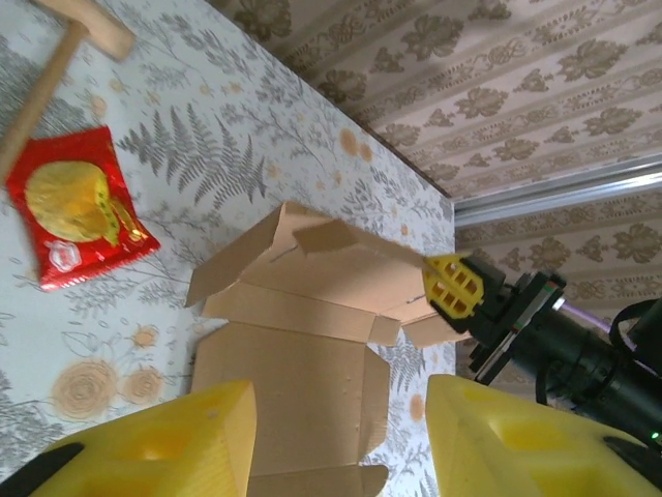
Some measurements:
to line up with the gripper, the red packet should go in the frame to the right.
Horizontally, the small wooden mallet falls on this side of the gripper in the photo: left
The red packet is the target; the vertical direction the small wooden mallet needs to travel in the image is down.
